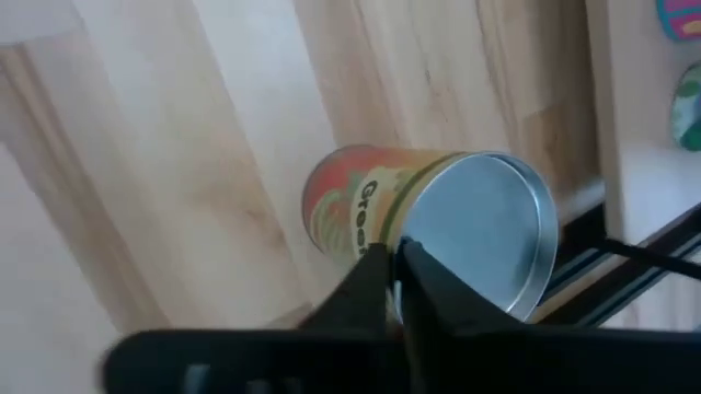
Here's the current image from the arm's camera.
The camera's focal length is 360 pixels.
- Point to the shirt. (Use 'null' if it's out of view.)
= null
- depth check: the spot at (303, 74) vs the loose can located at (481, 236), which is farther
(Use 'null' if it's out of view.)
= spot at (303, 74)
